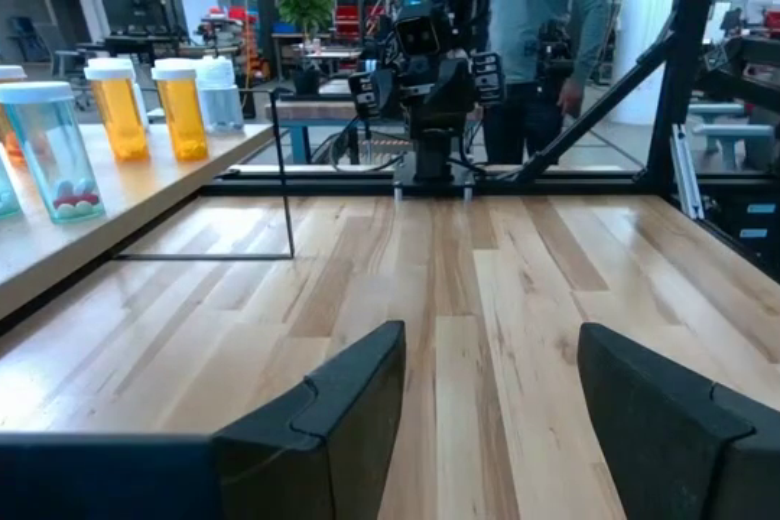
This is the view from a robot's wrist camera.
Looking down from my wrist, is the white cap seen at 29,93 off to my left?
Yes.

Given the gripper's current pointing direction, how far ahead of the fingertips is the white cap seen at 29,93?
~11.4 cm.

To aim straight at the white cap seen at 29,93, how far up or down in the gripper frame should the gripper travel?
Up: 5.6 cm.

